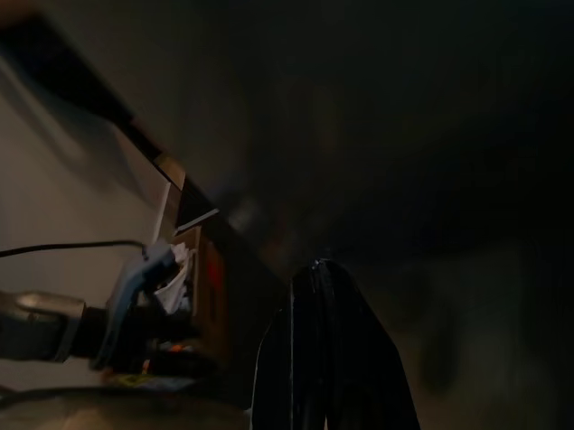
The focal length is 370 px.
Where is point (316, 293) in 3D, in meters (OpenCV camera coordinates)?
(0.007, 0.019, 0.088)

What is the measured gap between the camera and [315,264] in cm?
10.1

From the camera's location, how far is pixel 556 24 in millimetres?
84

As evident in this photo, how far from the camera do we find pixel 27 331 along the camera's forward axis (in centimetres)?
30.2

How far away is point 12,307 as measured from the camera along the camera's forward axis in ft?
0.987

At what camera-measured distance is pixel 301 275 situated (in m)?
0.097

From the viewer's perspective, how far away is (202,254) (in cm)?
90.5

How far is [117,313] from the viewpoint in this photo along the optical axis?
329 mm

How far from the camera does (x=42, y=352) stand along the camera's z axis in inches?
12.27

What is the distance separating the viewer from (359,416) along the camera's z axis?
6.4 cm

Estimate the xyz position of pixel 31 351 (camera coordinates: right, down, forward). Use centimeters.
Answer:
(-21.9, 11.7, 30.7)

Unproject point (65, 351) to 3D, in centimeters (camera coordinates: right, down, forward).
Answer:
(-19.8, 12.2, 32.0)
